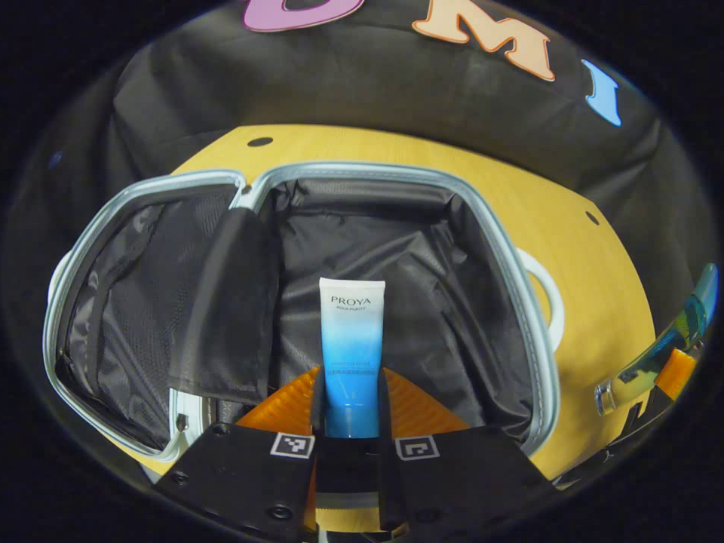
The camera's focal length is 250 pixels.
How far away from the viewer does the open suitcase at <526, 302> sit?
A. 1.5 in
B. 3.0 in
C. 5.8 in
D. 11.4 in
C
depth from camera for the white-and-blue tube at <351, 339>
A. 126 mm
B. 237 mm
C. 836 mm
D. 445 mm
A
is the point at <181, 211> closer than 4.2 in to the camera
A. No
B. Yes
A
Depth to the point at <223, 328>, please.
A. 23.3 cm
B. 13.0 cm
B
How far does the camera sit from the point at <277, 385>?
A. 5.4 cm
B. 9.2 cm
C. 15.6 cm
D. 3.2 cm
C
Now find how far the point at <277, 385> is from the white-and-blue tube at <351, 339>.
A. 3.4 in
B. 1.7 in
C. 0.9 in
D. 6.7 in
A
